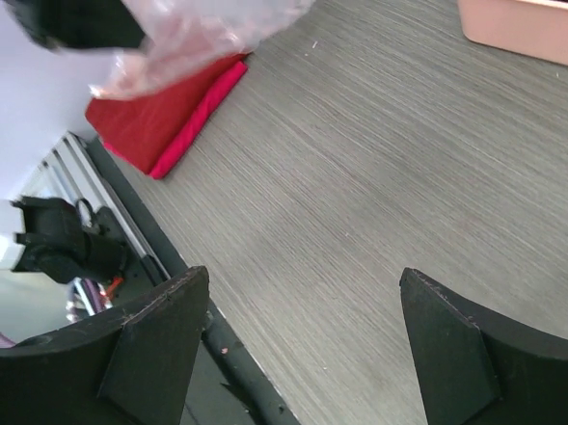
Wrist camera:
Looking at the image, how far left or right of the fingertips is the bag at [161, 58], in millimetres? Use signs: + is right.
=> -135
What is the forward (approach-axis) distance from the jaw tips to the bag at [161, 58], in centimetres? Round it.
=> 26
